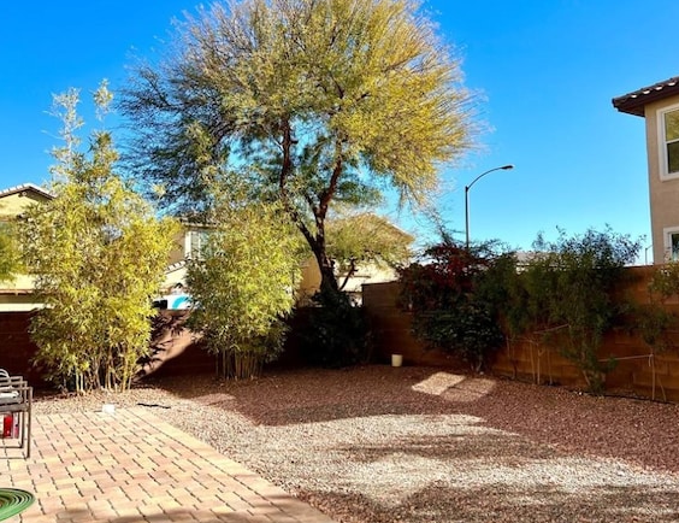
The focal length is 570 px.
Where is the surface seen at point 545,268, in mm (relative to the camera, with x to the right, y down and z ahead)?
(2689, 85, 7530)

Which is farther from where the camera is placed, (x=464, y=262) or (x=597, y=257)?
(x=464, y=262)

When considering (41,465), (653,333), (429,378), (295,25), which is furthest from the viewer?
(295,25)

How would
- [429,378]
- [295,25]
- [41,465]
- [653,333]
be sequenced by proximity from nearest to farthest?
[41,465], [653,333], [429,378], [295,25]

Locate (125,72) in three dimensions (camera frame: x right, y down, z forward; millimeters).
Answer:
(-4309, -3800, 11425)

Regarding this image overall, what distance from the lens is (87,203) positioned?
7.98 m

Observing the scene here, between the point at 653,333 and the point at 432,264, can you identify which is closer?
the point at 653,333

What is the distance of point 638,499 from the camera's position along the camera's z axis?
3694mm

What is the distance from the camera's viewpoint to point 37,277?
7.75 metres

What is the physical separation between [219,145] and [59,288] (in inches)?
184

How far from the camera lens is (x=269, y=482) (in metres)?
4.18

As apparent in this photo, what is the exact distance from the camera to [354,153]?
1032 centimetres

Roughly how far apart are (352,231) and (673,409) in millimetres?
11824

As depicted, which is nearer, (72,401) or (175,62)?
(72,401)

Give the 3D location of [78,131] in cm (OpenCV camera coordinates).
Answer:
(-374, -186, 812)

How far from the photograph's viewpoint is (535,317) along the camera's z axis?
8028mm

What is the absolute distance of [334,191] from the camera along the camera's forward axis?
1150 centimetres

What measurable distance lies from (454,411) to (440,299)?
9.85 feet

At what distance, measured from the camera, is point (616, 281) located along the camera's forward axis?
23.4 feet

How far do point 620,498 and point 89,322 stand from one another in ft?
21.7

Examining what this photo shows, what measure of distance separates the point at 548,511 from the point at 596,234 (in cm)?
453

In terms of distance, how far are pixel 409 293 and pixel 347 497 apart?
6.22 meters

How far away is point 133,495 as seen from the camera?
385 cm
